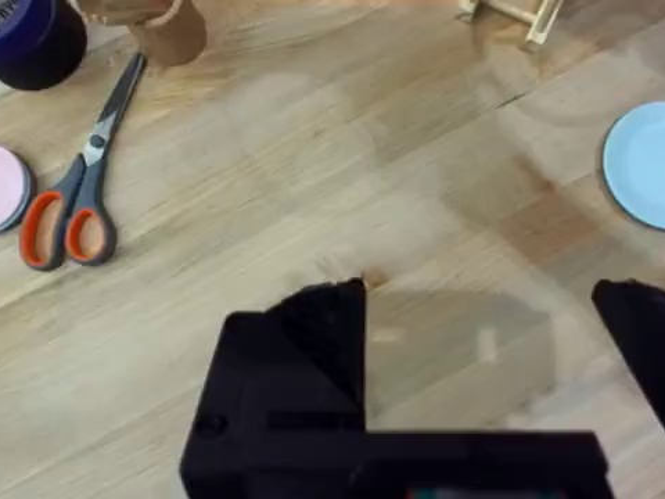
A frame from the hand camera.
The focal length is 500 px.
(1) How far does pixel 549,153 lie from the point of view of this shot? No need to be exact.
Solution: ~17 inches.
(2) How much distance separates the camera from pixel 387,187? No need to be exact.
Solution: ~17 inches.
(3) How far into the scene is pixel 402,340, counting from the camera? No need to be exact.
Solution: ~16 inches.
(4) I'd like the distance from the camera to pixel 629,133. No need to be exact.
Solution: ~17 inches.
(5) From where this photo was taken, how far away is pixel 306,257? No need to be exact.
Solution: ~17 inches.
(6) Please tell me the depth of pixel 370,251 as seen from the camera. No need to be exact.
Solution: ~17 inches.
